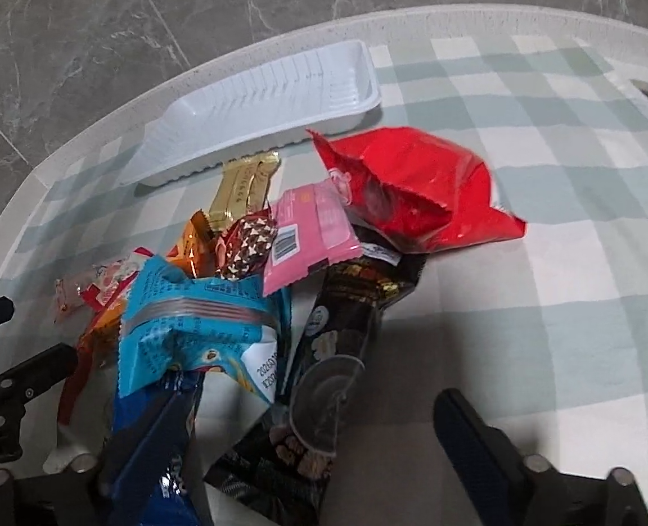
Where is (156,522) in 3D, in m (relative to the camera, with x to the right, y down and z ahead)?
(-0.078, 0.122, 0.109)

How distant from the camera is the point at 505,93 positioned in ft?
0.838

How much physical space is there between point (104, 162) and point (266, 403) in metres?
0.492

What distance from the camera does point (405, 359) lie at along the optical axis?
14.8cm

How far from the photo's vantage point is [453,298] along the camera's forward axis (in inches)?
6.26

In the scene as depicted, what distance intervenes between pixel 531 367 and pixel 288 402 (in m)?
0.110

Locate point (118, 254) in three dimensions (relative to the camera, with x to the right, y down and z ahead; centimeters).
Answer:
(-19.0, -1.1, 27.3)

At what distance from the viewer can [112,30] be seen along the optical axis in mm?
325

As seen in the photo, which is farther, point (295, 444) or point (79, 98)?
point (79, 98)

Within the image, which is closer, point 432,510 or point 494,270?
point 432,510

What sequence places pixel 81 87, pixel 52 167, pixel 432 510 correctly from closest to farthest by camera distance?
pixel 432 510
pixel 81 87
pixel 52 167

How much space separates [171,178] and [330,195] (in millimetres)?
197

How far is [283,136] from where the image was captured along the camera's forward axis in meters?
0.248

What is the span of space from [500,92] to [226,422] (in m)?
0.346

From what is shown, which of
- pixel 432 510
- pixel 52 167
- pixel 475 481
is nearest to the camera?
pixel 475 481

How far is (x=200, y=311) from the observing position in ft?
0.463

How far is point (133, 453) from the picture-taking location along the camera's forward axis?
0.199ft

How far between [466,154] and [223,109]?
0.354 m

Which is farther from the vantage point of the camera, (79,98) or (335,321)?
(79,98)

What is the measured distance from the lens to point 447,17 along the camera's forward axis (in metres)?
0.306

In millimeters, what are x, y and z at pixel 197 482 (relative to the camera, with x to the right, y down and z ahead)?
(-63, 111, 135)

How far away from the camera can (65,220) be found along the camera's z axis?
370 millimetres

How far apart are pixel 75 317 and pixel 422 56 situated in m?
0.456
